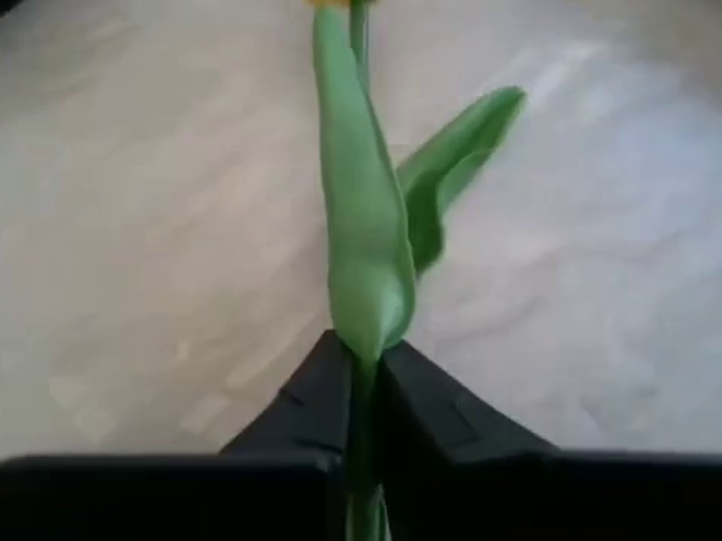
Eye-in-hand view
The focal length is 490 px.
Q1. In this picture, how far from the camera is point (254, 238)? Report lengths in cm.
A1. around 12.6 centimetres

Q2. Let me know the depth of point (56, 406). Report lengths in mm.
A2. around 114 millimetres

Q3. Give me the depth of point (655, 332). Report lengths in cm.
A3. around 12.4 centimetres

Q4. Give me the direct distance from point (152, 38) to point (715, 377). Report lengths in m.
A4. around 0.175 metres

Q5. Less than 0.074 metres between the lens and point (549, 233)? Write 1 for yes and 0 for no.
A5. 0

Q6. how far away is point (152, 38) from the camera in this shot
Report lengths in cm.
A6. around 14.2 centimetres

